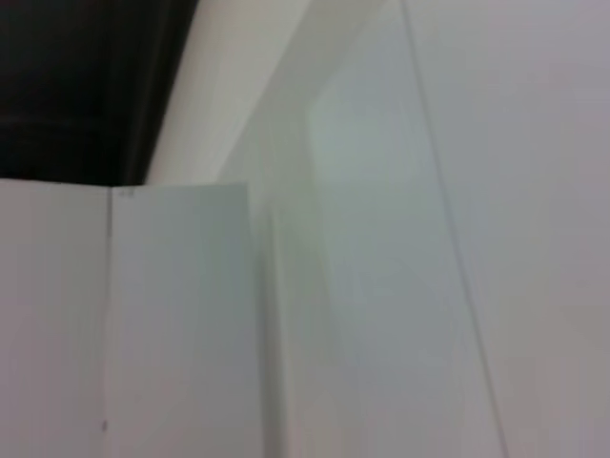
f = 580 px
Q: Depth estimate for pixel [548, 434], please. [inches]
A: 22.9 inches
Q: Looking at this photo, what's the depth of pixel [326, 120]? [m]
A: 1.062 meters
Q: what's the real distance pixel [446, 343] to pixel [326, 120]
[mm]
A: 500 millimeters
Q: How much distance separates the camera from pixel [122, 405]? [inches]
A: 54.3 inches
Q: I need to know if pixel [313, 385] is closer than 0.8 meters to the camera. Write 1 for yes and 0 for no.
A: 0
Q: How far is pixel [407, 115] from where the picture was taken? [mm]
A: 811 millimeters
